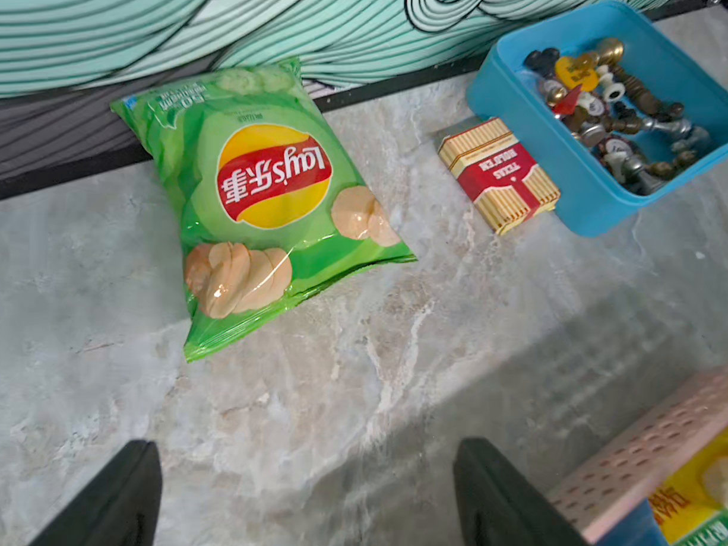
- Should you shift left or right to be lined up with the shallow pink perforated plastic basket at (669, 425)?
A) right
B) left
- A
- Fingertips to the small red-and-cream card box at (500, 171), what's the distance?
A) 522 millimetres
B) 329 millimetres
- B
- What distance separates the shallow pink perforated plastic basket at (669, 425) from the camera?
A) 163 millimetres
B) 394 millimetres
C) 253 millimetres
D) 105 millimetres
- C
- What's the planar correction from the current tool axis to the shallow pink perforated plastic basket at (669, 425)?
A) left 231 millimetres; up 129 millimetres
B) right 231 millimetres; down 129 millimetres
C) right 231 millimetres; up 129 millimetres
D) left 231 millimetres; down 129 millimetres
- B
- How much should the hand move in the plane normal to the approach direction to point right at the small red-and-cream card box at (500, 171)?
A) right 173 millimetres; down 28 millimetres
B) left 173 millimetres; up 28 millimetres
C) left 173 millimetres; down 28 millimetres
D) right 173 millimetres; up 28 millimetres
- A
